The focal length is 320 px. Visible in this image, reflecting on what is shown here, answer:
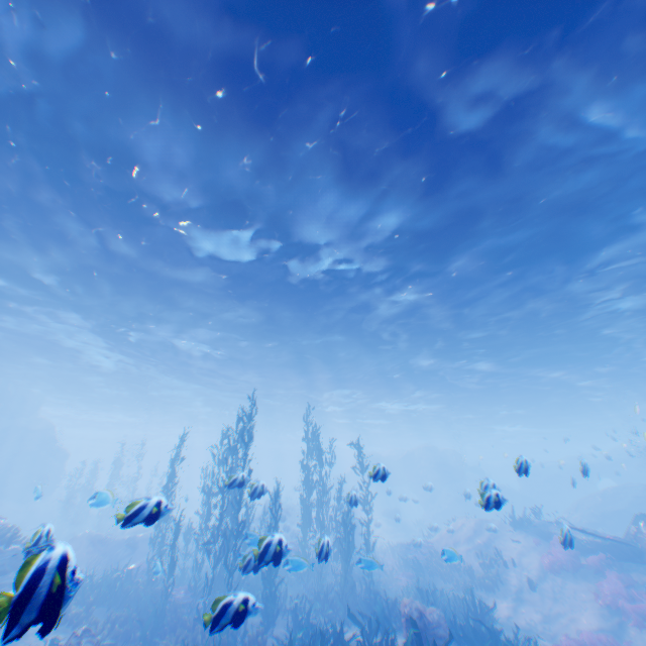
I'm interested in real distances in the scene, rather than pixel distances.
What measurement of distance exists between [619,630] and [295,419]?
3508cm

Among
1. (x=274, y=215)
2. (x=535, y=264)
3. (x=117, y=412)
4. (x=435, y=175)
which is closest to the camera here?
(x=435, y=175)

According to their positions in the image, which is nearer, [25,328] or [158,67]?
[158,67]

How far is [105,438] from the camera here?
7138cm

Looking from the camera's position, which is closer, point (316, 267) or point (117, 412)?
point (316, 267)

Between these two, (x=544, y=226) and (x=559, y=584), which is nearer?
(x=544, y=226)

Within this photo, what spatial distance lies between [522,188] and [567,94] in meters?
2.49

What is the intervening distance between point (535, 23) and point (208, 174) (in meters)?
7.85

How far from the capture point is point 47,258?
12727 millimetres

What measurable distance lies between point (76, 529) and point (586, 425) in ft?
191

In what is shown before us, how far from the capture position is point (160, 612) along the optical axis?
11.4 meters

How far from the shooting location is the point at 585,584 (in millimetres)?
14078

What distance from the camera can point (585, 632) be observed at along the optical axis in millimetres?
11391

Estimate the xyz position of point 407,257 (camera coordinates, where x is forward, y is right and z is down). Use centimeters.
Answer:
(1210, 316, -244)

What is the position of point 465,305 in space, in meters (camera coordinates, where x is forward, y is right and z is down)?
(15.14, 6.69, -0.83)

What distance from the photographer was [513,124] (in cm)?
757

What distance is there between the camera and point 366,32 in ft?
20.0

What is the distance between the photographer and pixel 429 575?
702 inches

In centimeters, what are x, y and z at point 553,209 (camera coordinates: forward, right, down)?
(983, 702, -346)

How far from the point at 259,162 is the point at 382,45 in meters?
3.84

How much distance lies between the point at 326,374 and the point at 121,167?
1944 cm

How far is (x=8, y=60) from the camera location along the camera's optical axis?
6.65 metres

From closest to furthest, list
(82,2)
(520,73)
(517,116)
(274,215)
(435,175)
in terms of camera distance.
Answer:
(82,2)
(520,73)
(517,116)
(435,175)
(274,215)
